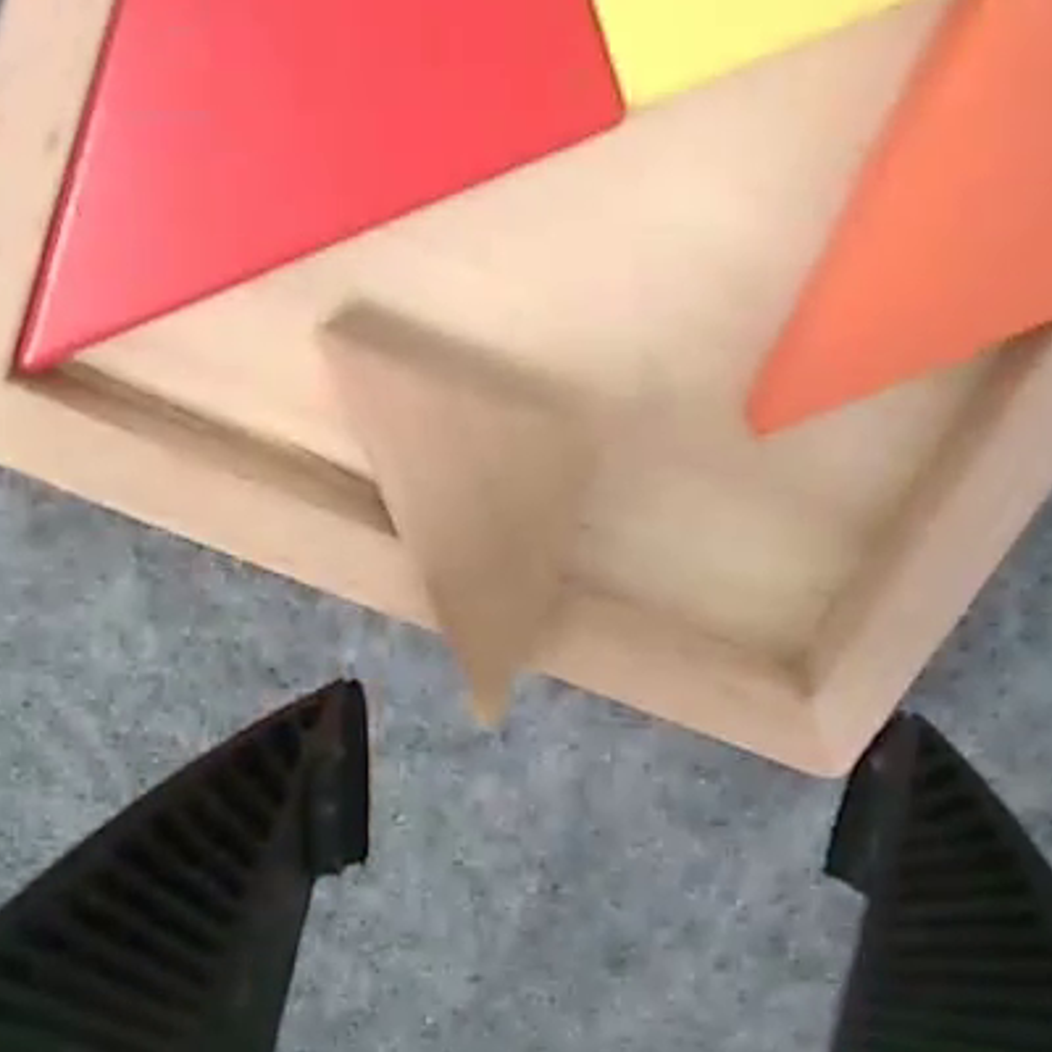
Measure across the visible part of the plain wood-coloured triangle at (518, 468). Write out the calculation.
True size ≈ 2.5 cm
Endpoints: (396, 523), (591, 437)
Apparent size = √((591 - 396)² + (523 - 437)²) = 213 px
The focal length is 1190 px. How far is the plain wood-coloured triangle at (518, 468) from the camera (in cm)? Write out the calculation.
Distance = focal length · true size / apparent size = 1190 · 2.5 / 213 = 14.0 cm
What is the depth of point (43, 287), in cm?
12.9
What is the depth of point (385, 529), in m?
0.141
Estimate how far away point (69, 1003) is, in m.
0.083
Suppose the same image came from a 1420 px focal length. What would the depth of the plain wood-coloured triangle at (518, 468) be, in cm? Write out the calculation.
Distance = focal length · true size / apparent size = 1420 · 2.5 / 213 = 16.7 cm
